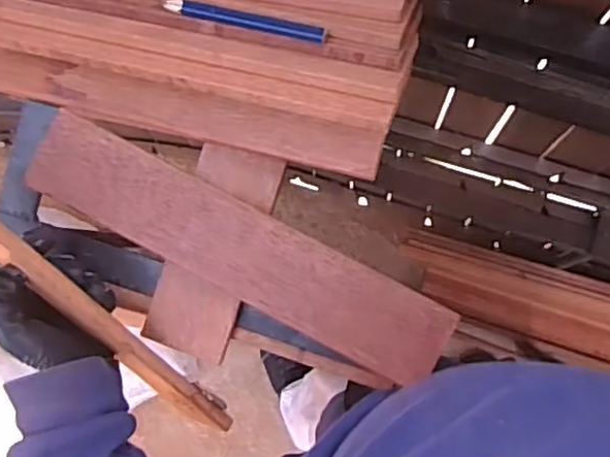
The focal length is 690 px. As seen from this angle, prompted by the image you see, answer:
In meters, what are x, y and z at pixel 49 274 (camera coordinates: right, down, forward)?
(-0.170, 0.031, 0.453)

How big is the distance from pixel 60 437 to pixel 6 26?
30.6 cm

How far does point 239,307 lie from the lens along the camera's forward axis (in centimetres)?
51.7

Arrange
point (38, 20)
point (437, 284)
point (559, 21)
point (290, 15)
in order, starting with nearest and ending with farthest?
point (290, 15), point (38, 20), point (559, 21), point (437, 284)

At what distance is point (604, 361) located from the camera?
4.081 feet

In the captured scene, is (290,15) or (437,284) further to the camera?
(437,284)

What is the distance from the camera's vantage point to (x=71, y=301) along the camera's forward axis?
464 millimetres

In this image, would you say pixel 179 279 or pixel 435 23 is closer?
pixel 179 279

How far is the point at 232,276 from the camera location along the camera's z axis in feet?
1.634

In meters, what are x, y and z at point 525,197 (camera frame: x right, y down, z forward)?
(0.334, -0.047, 1.047)

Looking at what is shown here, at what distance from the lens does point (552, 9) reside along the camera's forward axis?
69.4cm

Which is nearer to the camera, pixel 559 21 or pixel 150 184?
pixel 150 184

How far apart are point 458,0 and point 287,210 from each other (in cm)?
66.5

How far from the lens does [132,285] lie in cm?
53.7

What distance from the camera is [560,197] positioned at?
1.031m

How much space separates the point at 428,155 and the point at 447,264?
0.868 ft

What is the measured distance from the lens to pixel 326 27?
463 millimetres

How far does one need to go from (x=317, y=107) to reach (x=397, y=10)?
0.266 ft

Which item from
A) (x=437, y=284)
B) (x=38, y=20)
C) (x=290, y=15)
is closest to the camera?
(x=290, y=15)

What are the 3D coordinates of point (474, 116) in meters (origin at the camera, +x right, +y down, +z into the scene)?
(0.246, -0.164, 1.006)

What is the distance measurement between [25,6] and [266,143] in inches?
8.32

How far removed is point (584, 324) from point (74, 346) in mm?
1012

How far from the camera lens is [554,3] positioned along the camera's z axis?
2.259ft
